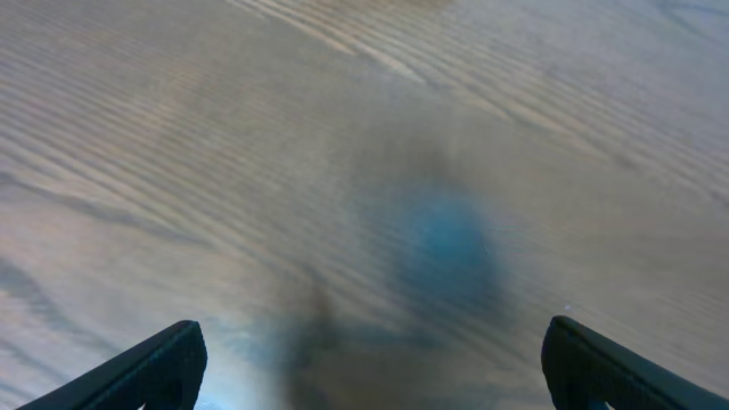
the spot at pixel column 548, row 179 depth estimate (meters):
0.271
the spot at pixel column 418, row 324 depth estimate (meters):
0.211
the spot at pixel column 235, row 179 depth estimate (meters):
0.232
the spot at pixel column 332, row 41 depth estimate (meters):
0.298
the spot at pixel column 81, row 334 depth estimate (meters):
0.182
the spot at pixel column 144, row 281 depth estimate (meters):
0.198
